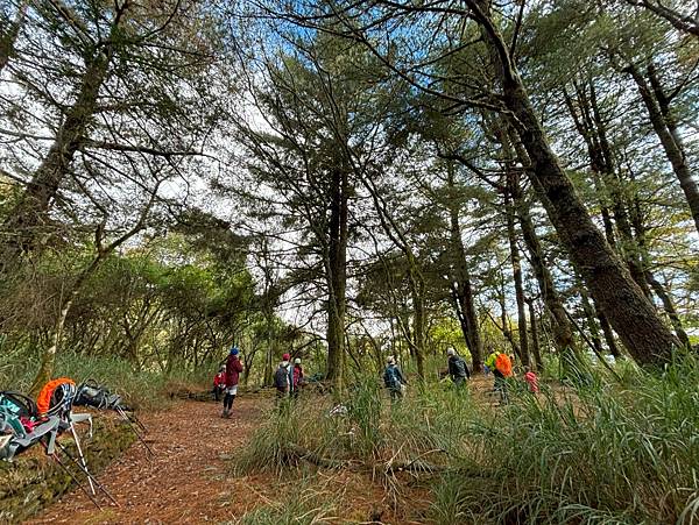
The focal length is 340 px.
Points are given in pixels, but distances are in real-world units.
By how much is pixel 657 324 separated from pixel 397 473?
2.14 metres

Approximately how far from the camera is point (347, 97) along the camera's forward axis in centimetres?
543

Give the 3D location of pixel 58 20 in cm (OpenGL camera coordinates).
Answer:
(-317, 264, -367)

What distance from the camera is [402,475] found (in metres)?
2.64

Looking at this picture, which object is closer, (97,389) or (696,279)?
(97,389)

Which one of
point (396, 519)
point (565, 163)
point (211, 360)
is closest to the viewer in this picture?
point (396, 519)

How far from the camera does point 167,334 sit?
12.8 meters

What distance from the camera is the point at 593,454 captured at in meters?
1.60

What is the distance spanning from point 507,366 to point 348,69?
5.21 metres

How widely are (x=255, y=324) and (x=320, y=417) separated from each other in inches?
340

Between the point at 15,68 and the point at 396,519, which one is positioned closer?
the point at 396,519

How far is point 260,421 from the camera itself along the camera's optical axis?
3816 millimetres

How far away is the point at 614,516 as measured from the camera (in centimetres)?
136

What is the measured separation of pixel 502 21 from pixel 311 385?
5996mm

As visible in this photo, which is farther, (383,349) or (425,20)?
(383,349)

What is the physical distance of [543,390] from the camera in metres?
2.06

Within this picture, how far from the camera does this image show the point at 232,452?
380 centimetres

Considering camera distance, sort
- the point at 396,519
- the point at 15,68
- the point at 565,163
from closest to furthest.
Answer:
1. the point at 396,519
2. the point at 15,68
3. the point at 565,163

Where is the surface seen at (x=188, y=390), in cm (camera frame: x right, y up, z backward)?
(-455, -362, -949)

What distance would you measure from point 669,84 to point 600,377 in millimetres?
7109

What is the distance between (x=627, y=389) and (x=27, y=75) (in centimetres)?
608

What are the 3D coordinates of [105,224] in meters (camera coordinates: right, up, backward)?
(-3.52, 0.55, -4.85)

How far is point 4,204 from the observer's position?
3.92 m
